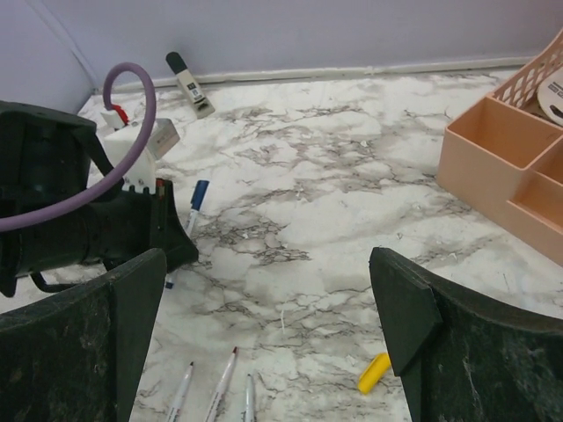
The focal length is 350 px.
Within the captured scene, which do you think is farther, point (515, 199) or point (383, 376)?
point (515, 199)

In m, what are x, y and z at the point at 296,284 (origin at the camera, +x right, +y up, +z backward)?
(0.015, -0.079, -0.384)

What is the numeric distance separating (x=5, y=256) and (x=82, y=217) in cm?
5.8

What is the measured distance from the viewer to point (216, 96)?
0.626m

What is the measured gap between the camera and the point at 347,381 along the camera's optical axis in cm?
31.9

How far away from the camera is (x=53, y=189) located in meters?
0.240

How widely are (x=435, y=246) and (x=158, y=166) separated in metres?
0.420

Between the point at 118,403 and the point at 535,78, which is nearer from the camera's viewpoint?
the point at 118,403

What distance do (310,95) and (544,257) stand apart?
0.390 metres

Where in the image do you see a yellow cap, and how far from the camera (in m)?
(374,374), 0.309 m

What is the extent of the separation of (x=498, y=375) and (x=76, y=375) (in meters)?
0.092

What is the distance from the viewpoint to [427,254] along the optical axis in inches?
14.48

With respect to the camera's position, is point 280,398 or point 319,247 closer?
point 280,398

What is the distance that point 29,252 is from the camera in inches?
9.38

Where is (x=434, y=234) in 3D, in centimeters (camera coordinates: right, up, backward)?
(16.6, -2.4, -37.9)

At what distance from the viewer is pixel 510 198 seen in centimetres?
33.0

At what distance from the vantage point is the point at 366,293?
361 mm

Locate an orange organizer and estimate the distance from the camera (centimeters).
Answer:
[501, 168], 31.4 centimeters

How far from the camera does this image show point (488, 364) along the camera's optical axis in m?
0.066
